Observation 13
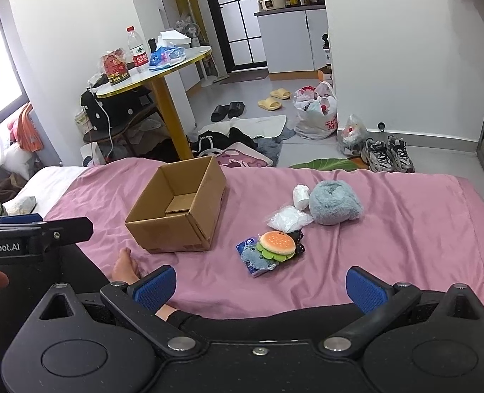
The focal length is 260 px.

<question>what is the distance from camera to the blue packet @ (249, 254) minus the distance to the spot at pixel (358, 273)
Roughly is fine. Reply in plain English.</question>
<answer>28 centimetres farther.</answer>
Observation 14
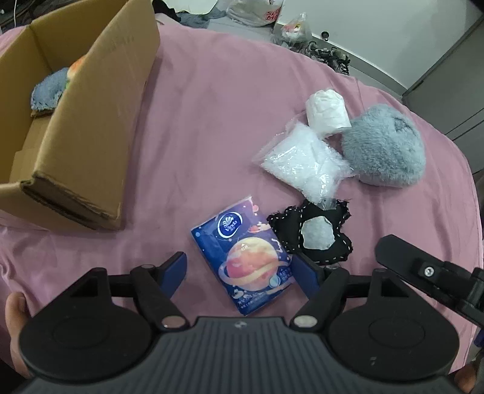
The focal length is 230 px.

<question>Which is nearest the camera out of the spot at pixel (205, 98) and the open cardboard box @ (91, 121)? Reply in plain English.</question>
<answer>That would be the open cardboard box @ (91, 121).</answer>
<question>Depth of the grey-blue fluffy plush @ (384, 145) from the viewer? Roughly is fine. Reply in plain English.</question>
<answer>14 centimetres, roughly.</answer>
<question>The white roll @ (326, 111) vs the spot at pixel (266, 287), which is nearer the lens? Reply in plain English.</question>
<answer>the spot at pixel (266, 287)</answer>
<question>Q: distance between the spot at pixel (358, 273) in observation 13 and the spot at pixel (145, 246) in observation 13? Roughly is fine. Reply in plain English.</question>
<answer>Roughly 43 centimetres in a straight line.</answer>
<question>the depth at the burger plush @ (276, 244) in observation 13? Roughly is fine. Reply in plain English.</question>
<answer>Maybe 38 centimetres.</answer>
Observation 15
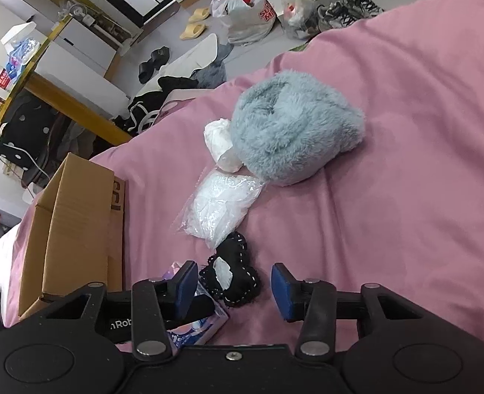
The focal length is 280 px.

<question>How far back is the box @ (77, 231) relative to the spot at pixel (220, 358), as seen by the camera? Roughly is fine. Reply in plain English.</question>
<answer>Just about 19 centimetres.</answer>
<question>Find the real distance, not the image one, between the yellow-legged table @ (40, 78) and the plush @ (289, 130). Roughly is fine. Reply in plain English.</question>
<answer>It's about 94 centimetres.</answer>
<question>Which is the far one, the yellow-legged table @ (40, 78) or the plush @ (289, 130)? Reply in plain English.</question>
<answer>It would be the yellow-legged table.</answer>
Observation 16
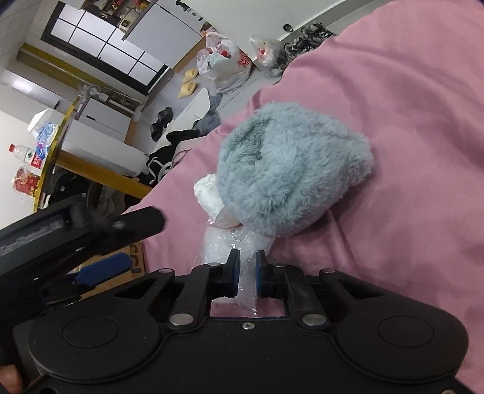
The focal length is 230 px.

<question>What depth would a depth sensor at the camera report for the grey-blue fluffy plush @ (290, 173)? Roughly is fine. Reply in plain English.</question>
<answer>It's about 10 centimetres away.</answer>
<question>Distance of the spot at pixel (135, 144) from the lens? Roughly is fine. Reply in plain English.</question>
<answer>Depth: 198 centimetres.</answer>
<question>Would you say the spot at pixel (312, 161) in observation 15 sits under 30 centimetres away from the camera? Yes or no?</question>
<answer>yes</answer>
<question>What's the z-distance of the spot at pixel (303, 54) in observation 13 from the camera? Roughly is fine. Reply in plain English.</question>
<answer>209 centimetres from the camera.</answer>
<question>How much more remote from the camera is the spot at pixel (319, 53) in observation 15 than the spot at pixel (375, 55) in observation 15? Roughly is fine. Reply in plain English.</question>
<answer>I'd say 5 centimetres.</answer>
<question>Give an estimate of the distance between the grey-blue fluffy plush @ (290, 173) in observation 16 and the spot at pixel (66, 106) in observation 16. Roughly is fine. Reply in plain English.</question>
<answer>284 centimetres</answer>
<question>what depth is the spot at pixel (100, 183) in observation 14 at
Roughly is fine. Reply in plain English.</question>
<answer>The depth is 10 centimetres.</answer>
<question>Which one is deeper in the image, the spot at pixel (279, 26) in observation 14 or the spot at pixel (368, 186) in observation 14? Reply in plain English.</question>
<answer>Probably the spot at pixel (279, 26) in observation 14.</answer>
